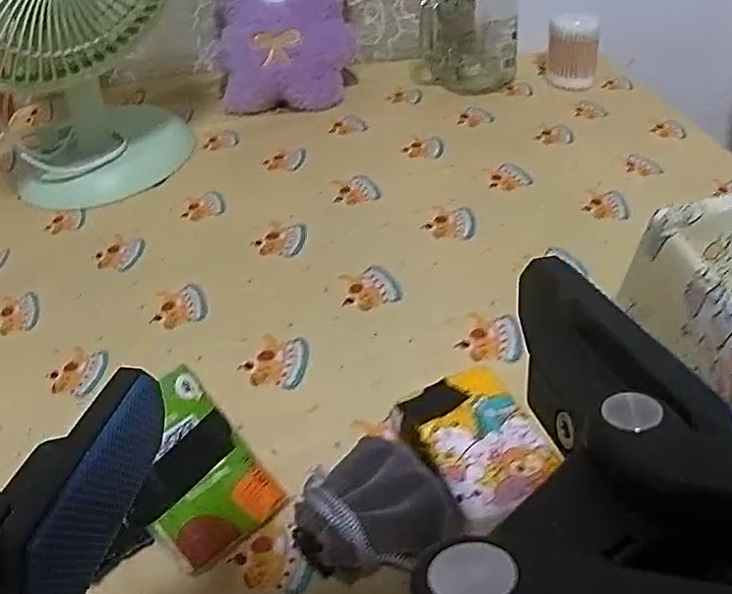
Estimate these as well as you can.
Q1. If I drew a straight line from the point at x=476, y=181 to the point at x=259, y=376, how long would it be?
A. 77.4 cm B. 23.7 cm C. 42.9 cm
A1. B

Q2. If I drew a straight line from the point at x=182, y=22 to the point at x=206, y=497, how long would it be?
A. 55.3 cm B. 38.1 cm
A2. A

Q3. If I drew a straight line from the point at x=78, y=498 to the point at x=175, y=576, how long would it be?
A. 8.8 cm B. 18.4 cm
A3. B

Q4. How do the point at x=78, y=498 and the point at x=206, y=497 compare, which is closer to the camera?
A. the point at x=206, y=497 B. the point at x=78, y=498
A4. B

Q5. How far is the point at x=175, y=576 from where the picture was taken?
A. 16.3 cm B. 24.1 cm
A5. B

